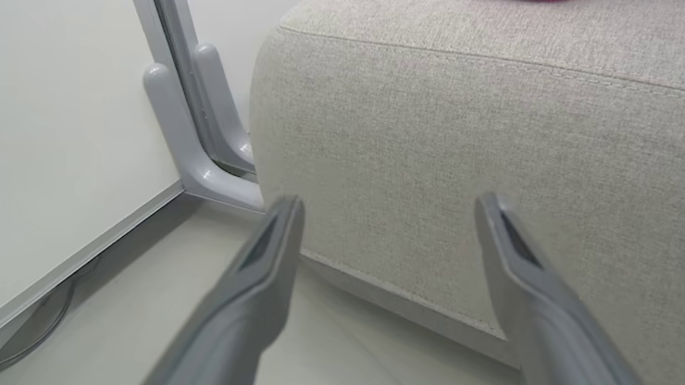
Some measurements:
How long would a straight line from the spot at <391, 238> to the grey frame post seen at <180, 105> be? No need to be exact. 16 in
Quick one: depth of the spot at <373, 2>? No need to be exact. 14 in
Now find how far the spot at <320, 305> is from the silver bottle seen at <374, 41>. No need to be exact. No silver bottle in view, so I can't say.
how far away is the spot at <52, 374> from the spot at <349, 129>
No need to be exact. 18 in
